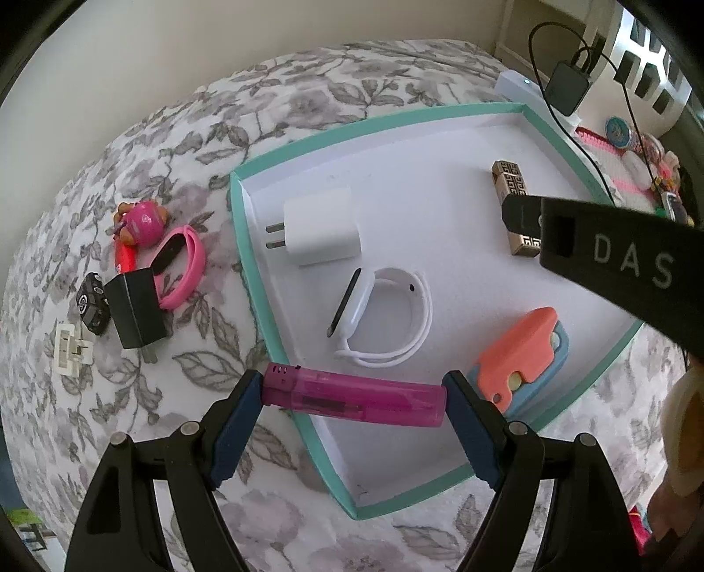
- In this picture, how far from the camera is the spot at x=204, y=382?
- 6.0 inches.
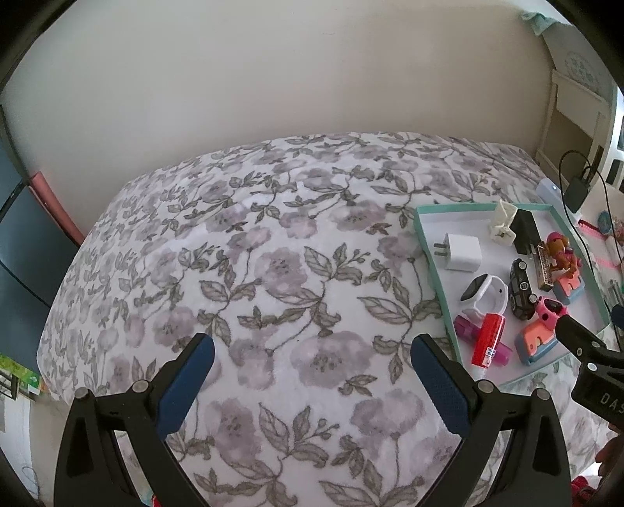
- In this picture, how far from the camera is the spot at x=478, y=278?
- 8.3 inches.
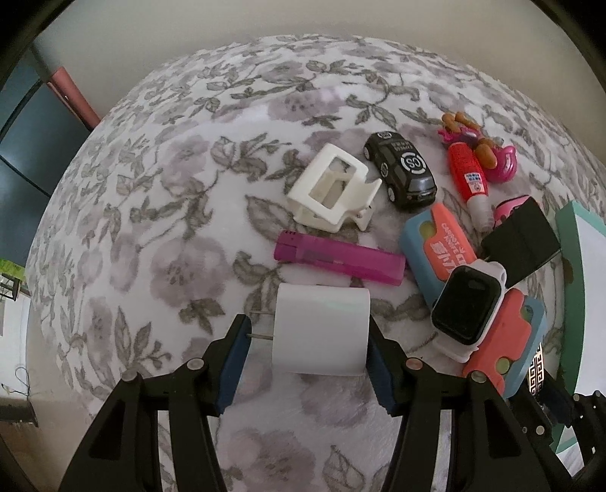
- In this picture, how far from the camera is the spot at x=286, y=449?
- 4.3 inches.
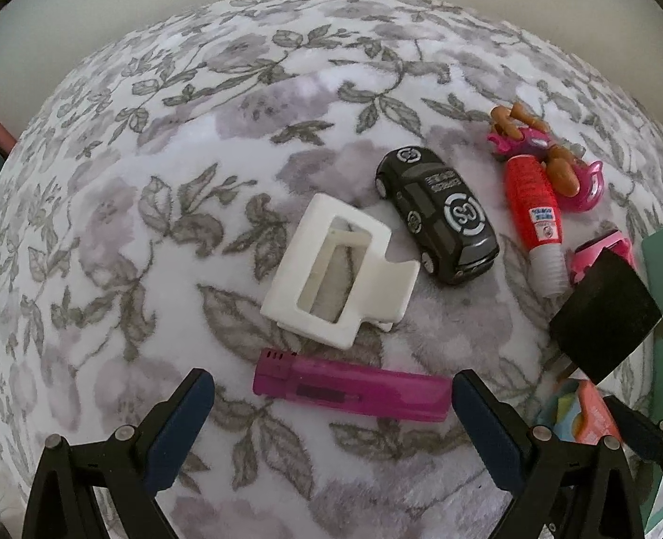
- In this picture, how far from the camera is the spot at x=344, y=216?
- 4.2 inches.
